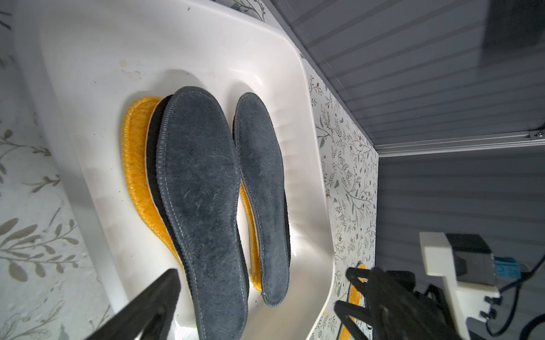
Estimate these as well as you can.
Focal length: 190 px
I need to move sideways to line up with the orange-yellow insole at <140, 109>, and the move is 5 inches to the left.
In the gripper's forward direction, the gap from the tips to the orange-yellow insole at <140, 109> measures 4 inches.
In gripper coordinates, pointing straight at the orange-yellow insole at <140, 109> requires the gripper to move up.
